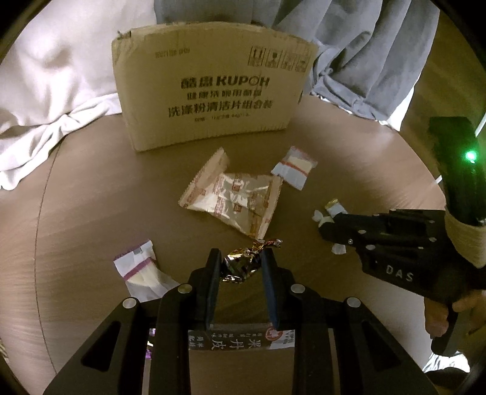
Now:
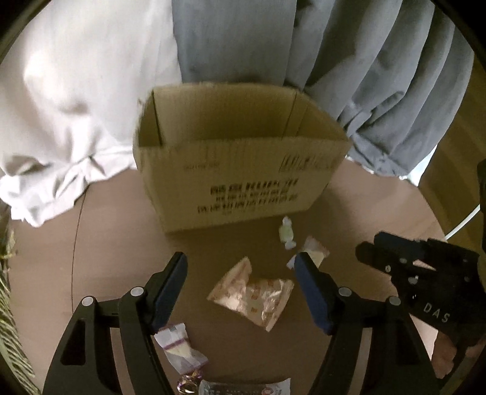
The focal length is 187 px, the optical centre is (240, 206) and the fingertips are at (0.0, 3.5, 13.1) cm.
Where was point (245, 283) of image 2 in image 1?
[222, 172]
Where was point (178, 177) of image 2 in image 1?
[150, 67]
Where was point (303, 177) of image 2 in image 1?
[274, 76]
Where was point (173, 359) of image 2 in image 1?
[135, 291]
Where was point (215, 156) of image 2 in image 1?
[185, 41]
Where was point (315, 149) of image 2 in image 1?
[281, 42]
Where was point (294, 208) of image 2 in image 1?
[271, 123]
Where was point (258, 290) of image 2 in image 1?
[239, 180]
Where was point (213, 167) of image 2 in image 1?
[184, 54]
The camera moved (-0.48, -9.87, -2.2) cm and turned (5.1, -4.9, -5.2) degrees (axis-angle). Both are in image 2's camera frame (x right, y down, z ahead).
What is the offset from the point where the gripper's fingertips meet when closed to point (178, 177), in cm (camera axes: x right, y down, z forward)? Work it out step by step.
Same point in image 1: (150, 67)
Lens distortion: too large to triangulate
Depth by eye ≈ 16.1 cm
Right of the camera ≈ -5.6 cm
Down from the camera ≈ -2.6 cm
Offset = (right, down, depth) - fingertips = (-5.6, -2.6, 16.1) - (0.0, 3.5, 13.1) = (-5.6, -6.1, 3.0) cm
Between the fingers? no
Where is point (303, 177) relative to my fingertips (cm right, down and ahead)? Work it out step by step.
Same point in image 1: (274, 76)
Lens distortion: too large to triangulate
Depth by eye ≈ 21.0 cm
Right of the camera ≈ 7.4 cm
Down from the camera ≈ -3.4 cm
Offset = (right, down, depth) - fingertips = (7.4, -3.4, 21.0) - (0.0, 3.5, 13.1) = (7.4, -6.9, 7.9) cm
Between the fingers? no
